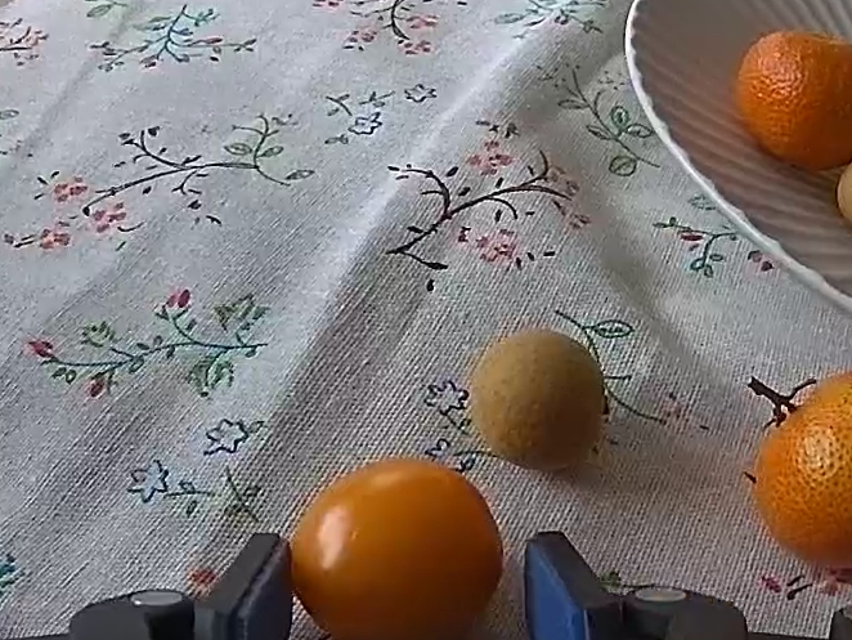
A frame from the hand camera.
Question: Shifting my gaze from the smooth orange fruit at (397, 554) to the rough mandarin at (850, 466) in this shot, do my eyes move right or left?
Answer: right

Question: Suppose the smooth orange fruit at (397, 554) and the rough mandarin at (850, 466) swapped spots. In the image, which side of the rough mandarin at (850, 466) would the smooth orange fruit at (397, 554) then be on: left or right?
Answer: right

